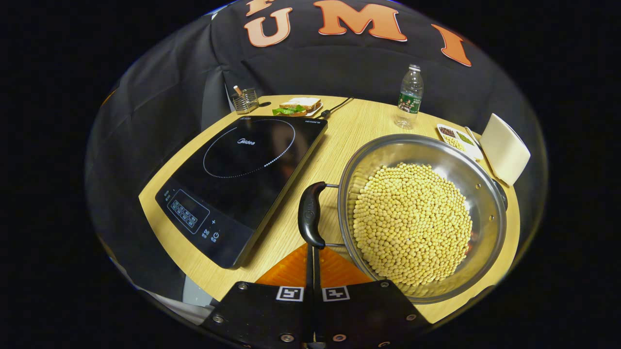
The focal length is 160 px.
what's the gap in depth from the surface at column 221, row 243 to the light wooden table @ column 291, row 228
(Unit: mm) 61 mm
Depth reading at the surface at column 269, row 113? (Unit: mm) 501 mm
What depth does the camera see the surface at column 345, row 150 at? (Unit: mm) 320 mm
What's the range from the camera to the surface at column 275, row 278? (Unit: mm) 81 mm
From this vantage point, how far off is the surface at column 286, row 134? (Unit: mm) 282 mm
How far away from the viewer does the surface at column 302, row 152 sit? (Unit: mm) 243 mm
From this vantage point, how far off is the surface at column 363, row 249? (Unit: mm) 167 mm
